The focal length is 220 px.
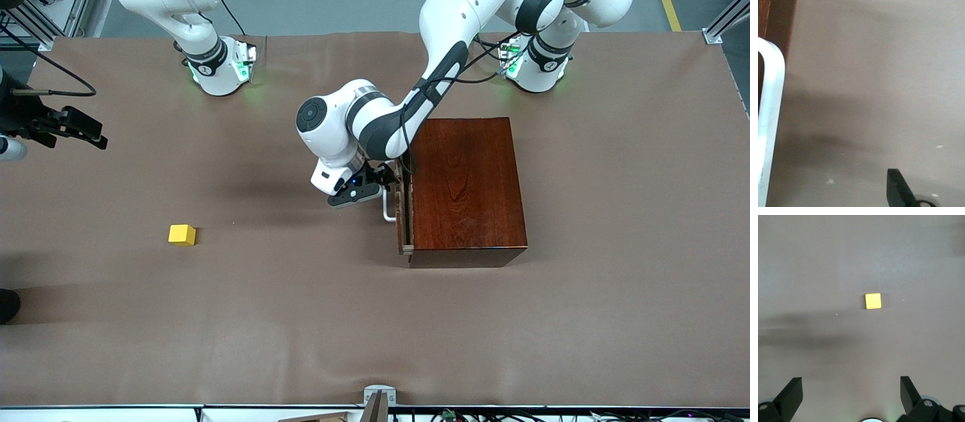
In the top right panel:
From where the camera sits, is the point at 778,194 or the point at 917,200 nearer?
the point at 917,200

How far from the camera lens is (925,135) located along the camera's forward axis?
0.847 ft

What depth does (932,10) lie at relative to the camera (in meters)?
0.247

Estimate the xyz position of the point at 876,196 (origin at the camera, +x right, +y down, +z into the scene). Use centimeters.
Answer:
(1.7, 10.9, 27.1)

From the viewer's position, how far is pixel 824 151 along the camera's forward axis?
27.7 cm

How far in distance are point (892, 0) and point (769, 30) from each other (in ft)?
0.458

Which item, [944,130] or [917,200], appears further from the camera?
[944,130]

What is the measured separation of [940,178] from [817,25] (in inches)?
8.86

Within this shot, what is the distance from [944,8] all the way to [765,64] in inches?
8.05

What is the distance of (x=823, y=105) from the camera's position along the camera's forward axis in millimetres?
273

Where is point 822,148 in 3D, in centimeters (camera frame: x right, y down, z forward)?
(-4.9, 5.6, 27.7)

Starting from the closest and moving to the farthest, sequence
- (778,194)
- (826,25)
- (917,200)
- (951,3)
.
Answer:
(917,200)
(951,3)
(826,25)
(778,194)

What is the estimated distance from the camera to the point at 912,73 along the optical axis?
10.04 inches

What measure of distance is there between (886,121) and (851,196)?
102 millimetres

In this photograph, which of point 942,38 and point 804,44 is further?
point 804,44

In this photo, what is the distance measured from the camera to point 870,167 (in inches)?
10.63

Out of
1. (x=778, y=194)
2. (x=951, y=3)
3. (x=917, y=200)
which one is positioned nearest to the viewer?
(x=917, y=200)

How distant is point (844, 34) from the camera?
0.862ft

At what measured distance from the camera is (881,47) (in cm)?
25.8

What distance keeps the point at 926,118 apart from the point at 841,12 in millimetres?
156

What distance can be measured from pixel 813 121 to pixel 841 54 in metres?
0.089

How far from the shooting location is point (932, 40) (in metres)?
0.249

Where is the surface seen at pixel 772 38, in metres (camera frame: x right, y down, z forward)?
(-0.098, -0.071, 0.233)
